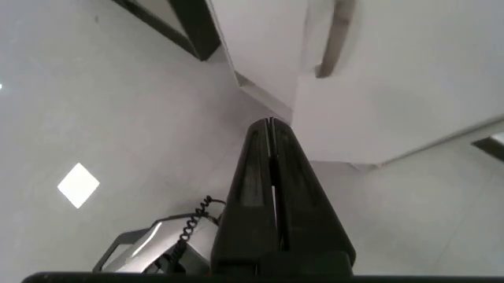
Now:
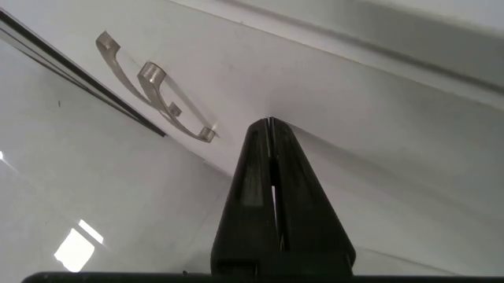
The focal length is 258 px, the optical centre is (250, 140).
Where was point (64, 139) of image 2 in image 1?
[102, 55]
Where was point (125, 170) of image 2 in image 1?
[162, 90]
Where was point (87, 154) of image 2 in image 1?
[125, 72]
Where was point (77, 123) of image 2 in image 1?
[115, 42]
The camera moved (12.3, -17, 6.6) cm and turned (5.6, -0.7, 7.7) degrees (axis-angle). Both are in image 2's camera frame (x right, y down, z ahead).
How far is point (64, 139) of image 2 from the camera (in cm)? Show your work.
Match in image 1: (102, 55)
Lens distortion: small
Corrected for the turn = (102, 55) rotated by (-5.6, 0.7, -7.7) degrees = (101, 102)
Disparity in x = 101 − 64 = 37 px
Pixels from centre = 101 − 250 = -149 px
Depth = (focal length × move right − pixels from centre × move ahead) / disparity = (258 × 12.3 − (-149) × 6.6) / 37 = (3173.4 − (-983.4)) / 37 = 4156.8 / 37 = 112.3 cm
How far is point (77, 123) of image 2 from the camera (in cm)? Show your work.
Match in image 1: (115, 42)
Lens distortion: small
Corrected for the turn = (115, 42) rotated by (-5.6, 0.7, -7.7) degrees = (113, 88)
Disparity in x = 113 − 77 = 36 px
Pixels from centre = 113 − 250 = -137 px
Depth = (focal length × move right − pixels from centre × move ahead) / disparity = (258 × 12.3 − (-137) × 6.6) / 36 = (3173.4 − (-904.2)) / 36 = 4077.6 / 36 = 113.3 cm
